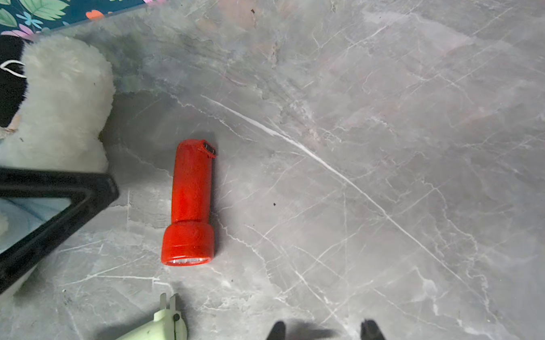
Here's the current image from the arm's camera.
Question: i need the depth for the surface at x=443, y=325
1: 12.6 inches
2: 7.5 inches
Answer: 2

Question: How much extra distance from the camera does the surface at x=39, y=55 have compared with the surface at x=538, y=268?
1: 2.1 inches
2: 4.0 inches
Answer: 2

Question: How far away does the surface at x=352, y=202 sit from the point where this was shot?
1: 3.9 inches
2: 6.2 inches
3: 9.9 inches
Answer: 3

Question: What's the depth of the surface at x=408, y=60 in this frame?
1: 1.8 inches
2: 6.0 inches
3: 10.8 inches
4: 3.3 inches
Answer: 3

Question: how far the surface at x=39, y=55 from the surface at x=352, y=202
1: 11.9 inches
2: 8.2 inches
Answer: 1

